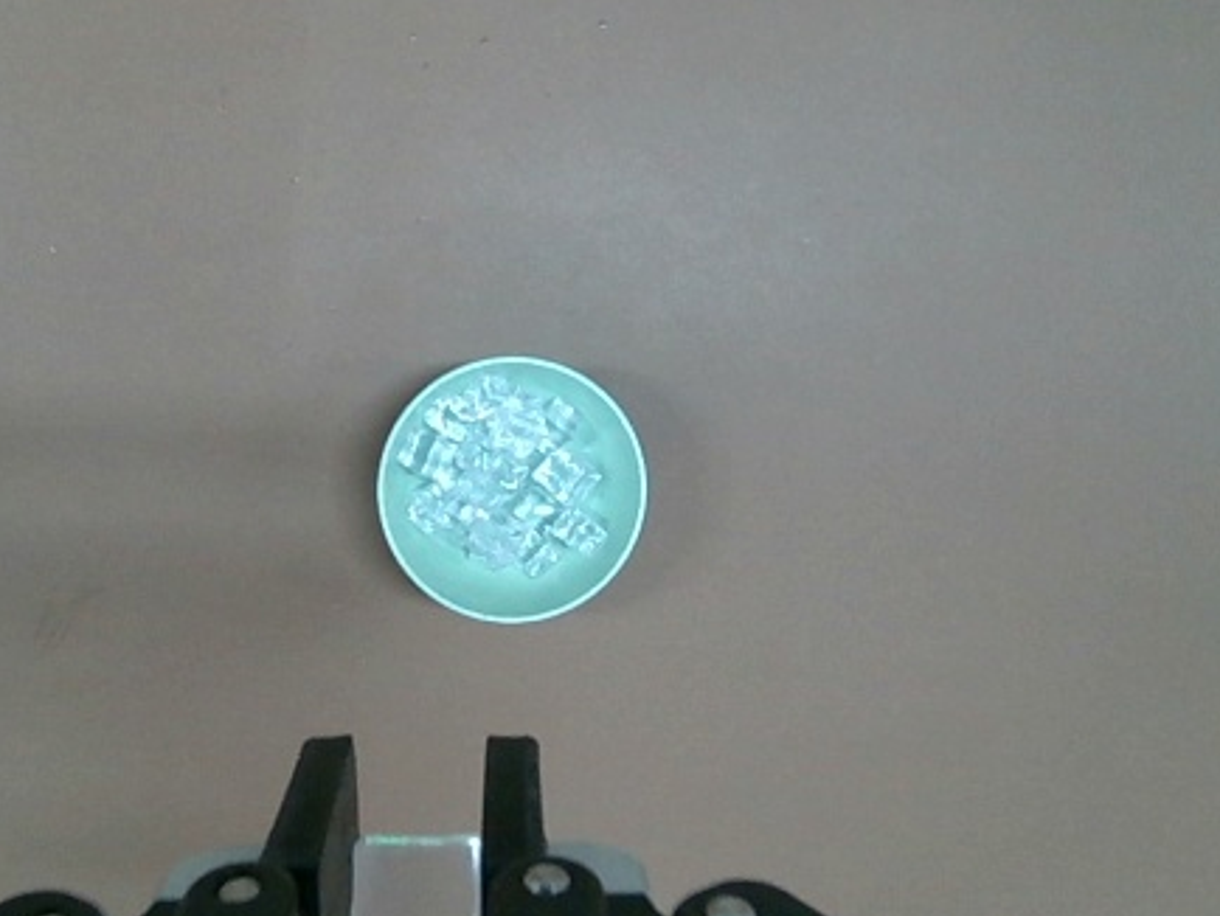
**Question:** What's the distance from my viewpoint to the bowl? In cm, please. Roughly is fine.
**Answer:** 57

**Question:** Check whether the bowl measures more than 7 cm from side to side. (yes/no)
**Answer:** yes

